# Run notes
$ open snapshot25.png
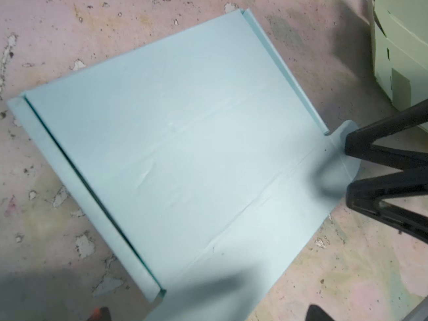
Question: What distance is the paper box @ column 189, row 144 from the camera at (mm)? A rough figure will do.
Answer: 120 millimetres.

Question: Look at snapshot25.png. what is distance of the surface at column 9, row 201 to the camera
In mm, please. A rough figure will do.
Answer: 114 millimetres.

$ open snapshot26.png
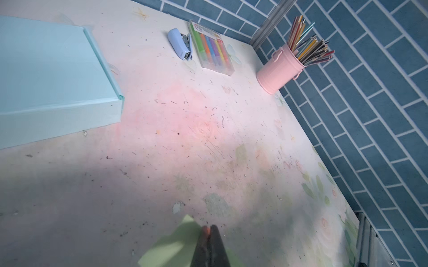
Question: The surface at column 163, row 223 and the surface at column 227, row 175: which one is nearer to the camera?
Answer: The surface at column 163, row 223.

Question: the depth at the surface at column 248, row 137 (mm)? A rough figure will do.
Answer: 346 millimetres.

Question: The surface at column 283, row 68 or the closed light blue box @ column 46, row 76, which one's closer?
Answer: The closed light blue box @ column 46, row 76.

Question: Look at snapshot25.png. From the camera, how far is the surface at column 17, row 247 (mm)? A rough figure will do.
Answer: 109 millimetres.

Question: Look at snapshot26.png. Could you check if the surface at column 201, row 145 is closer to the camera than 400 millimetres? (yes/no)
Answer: Yes.

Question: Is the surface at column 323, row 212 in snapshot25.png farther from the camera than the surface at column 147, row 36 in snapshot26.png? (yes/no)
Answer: No.

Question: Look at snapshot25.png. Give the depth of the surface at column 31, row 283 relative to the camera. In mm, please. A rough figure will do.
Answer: 106 millimetres.

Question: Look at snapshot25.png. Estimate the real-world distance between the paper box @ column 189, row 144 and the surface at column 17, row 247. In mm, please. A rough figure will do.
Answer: 104 millimetres.

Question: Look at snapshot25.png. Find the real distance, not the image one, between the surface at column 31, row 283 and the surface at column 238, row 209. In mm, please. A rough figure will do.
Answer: 114 millimetres.

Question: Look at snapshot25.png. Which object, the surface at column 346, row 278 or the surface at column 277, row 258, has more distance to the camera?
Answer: The surface at column 346, row 278.

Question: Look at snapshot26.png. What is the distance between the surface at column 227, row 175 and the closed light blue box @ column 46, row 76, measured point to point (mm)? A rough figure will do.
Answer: 251 millimetres.

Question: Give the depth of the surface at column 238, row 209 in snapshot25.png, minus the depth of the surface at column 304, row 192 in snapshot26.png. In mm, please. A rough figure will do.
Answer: -263 millimetres.

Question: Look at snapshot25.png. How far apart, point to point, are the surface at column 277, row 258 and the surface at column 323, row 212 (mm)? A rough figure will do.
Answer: 47 millimetres.

